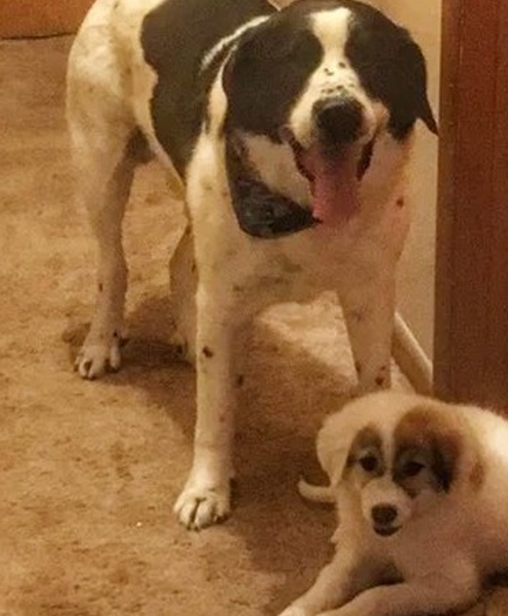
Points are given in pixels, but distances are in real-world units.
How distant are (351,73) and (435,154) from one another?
535 millimetres

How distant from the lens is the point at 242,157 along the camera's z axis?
2.41m

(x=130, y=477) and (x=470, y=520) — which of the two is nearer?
(x=470, y=520)

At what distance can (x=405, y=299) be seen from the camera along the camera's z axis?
3101mm

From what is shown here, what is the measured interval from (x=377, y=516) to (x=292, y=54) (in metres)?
0.64

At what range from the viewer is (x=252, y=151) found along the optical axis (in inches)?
94.4

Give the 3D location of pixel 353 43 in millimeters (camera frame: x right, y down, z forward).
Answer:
(134, -357, 2333)

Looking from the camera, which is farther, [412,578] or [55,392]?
[55,392]

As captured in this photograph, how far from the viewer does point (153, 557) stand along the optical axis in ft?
8.24

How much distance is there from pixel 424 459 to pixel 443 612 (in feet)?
0.86

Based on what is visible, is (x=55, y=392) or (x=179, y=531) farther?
(x=55, y=392)

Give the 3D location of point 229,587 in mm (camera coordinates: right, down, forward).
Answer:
(-35, 391, 2426)

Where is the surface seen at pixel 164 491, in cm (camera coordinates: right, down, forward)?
(-14, 29, 270)

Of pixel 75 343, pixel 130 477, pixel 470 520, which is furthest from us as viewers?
pixel 75 343

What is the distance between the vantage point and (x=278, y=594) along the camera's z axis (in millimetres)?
2407

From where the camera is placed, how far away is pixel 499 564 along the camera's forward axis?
2.38m

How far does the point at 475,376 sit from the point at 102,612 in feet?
2.40

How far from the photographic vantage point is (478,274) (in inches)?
106

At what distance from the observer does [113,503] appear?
2.67 metres

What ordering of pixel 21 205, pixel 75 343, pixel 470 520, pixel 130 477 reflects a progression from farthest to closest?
pixel 21 205
pixel 75 343
pixel 130 477
pixel 470 520

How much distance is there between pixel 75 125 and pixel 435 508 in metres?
1.13

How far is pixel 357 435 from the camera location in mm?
2205

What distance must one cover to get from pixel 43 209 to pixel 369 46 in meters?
1.64
